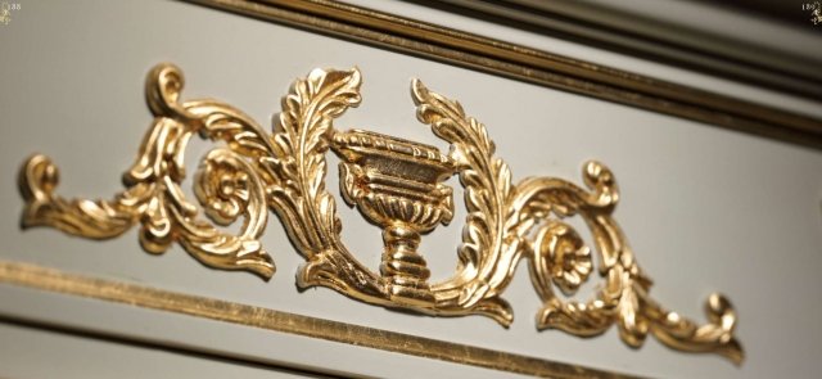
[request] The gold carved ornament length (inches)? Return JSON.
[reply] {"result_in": 11.2}
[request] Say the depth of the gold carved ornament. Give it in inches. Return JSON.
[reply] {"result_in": 29.4}
